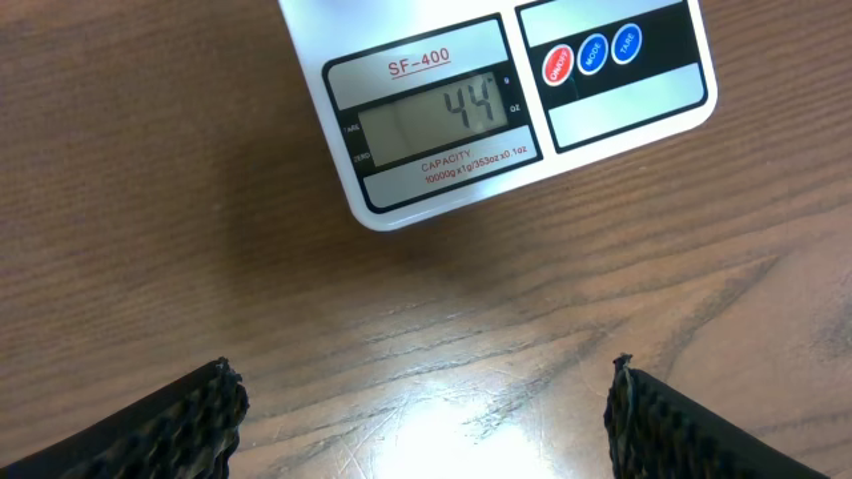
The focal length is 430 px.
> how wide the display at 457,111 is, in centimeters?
I'd put it at 1.9 centimeters.
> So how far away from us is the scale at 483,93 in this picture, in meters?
The camera is 0.155 meters from the scale at 483,93.
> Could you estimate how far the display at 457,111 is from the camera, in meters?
It's about 0.154 meters away.
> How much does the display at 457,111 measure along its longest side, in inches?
2.0 inches end to end.
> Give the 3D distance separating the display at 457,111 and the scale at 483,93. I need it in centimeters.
roughly 1.2 centimeters
